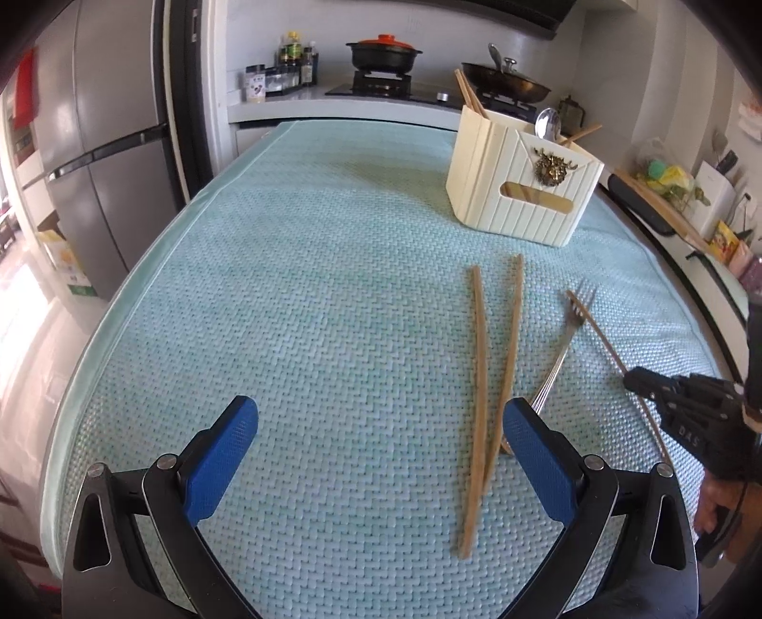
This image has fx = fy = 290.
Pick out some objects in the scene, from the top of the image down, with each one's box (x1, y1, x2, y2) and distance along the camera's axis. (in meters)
frying pan: [462, 63, 550, 104]; 0.621 m
white jar: [245, 64, 266, 102]; 0.541 m
wooden chopstick: [455, 68, 488, 118]; 0.284 m
gas stove: [325, 71, 537, 123]; 0.703 m
white utensil holder: [446, 107, 603, 247]; 0.263 m
silver spoon: [535, 108, 561, 143]; 0.281 m
wooden chopstick: [482, 254, 524, 495]; 0.156 m
wooden chopstick: [459, 266, 488, 559]; 0.132 m
silver fork: [531, 282, 596, 414]; 0.232 m

